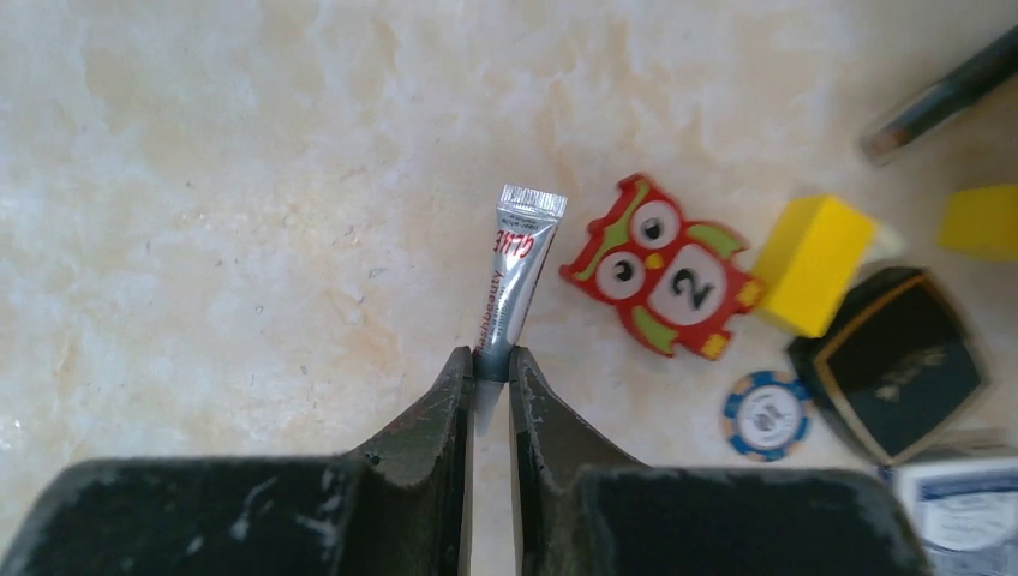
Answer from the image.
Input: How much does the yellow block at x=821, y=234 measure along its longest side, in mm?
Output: about 53 mm
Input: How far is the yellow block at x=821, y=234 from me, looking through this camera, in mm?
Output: about 196 mm
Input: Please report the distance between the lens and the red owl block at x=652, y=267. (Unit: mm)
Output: about 196 mm
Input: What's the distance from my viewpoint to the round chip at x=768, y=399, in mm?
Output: about 221 mm
